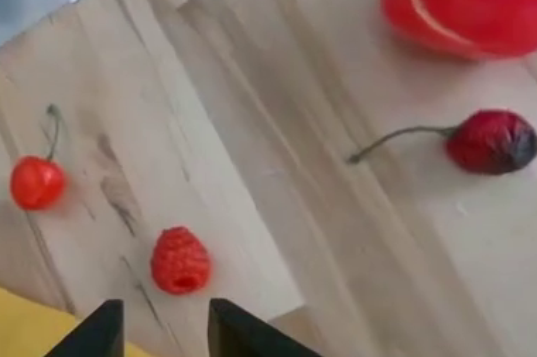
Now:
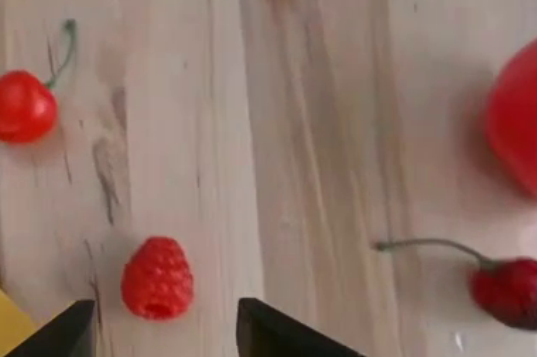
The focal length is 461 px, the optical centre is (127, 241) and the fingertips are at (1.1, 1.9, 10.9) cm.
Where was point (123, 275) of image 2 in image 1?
[151, 268]
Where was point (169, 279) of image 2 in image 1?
[181, 255]
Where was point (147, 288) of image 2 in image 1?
[167, 269]
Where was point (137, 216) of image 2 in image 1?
[151, 222]
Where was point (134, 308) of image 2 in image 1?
[169, 289]
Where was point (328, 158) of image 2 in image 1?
[281, 111]
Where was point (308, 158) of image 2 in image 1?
[265, 119]
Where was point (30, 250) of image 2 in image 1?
[84, 280]
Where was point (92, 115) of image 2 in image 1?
[90, 163]
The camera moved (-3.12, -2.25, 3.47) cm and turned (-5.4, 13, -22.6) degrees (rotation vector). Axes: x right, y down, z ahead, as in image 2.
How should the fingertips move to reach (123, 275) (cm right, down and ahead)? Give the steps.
Same point in image 1: (151, 268)
Lens distortion: small
With the camera's turn undone = (151, 268) rotated by (5.4, -13, 22.6) degrees = (44, 212)
Shift in x = 44 − 123 = -79 px
Pixels from centre = 44 − 127 = -83 px
Depth = (focal length × move right − pixels from centre × move ahead) / shift = (461 × (-3.12) − (-83) × 3.47) / (-79) = (-1438.32 − (-288.01)) / (-79) = -1150.31 / (-79) = 14.6 cm
Right of the camera = (x − centre x) × depth / focal length = (123 − 127) × 14.6 / 461 = -0.1 cm
Down from the camera = (y − centre y) × depth / focal length = (275 − 241) × 14.6 / 461 = 1.1 cm
From the fingertips = (right, down, depth) − fingertips = (-0.1, 1.1, 14.6) − (1.1, 1.9, 10.9) = (-1.2, -0.8, 3.7) cm
Between the fingers? no
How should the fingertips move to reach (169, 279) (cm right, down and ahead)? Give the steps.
Same point in image 1: (181, 255)
Lens distortion: small
With the camera's turn undone = (181, 255) rotated by (5.4, -13, 22.6) degrees = (78, 212)
Shift in x = 78 − 169 = -91 px
Pixels from centre = 78 − 127 = -49 px
Depth = (focal length × move right − pixels from centre × move ahead) / shift = (461 × (-3.12) − (-49) × 3.47) / (-91) = (-1438.32 − (-170.03)) / (-91) = -1268.29 / (-91) = 13.9 cm
Right of the camera = (x − centre x) × depth / focal length = (169 − 127) × 13.9 / 461 = 1.3 cm
Down from the camera = (y − centre y) × depth / focal length = (279 − 241) × 13.9 / 461 = 1.1 cm
From the fingertips = (right, down, depth) − fingertips = (1.3, 1.1, 13.9) − (1.1, 1.9, 10.9) = (0.2, -0.8, 3.0) cm
Between the fingers? no
